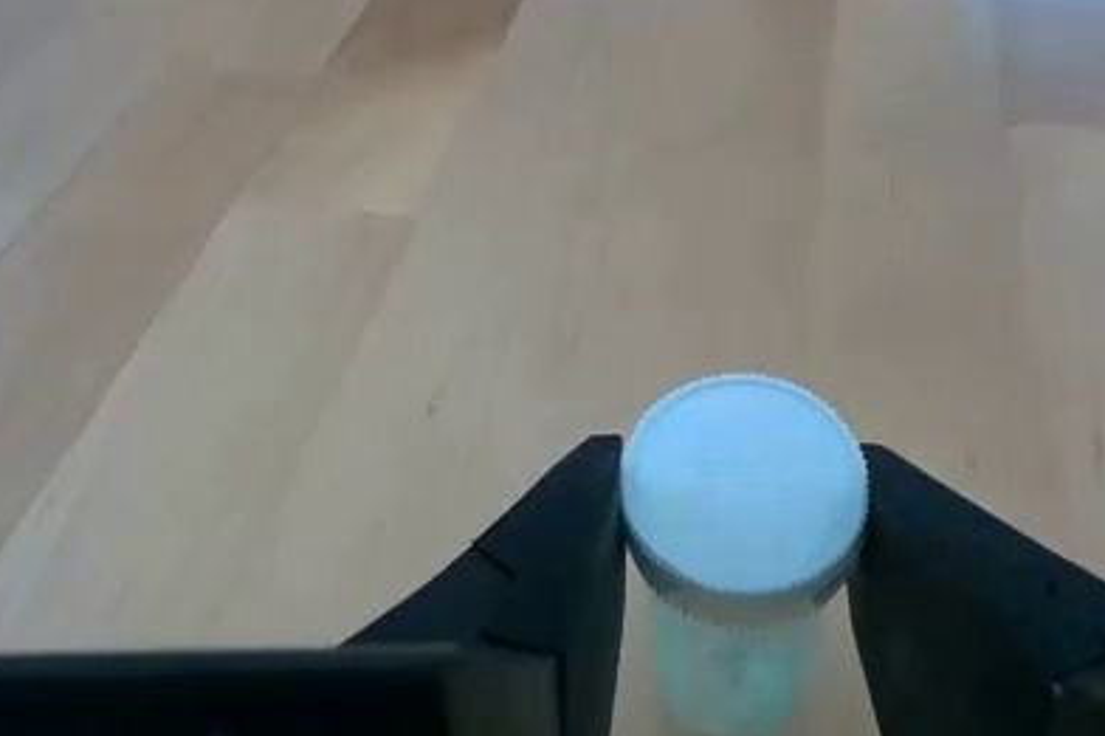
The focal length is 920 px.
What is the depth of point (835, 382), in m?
0.187
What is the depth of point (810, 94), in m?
0.246
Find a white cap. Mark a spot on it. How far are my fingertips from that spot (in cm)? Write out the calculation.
Where the fingertips would meet: pixel (749, 490), depth ≈ 11.0 cm
White cap: pixel (742, 466), depth ≈ 9.8 cm
Forward = object depth - fingertip depth = 9.8 - 11.0 = -1.2 cm
Right of the fingertips ≈ -0.2 cm
Down from the fingertips ≈ -0.5 cm
Distance = √(forward² + right² + down²) = √((-1.2)² + (-0.2)² + (-0.5)²) = 1.3 cm
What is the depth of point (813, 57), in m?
0.257
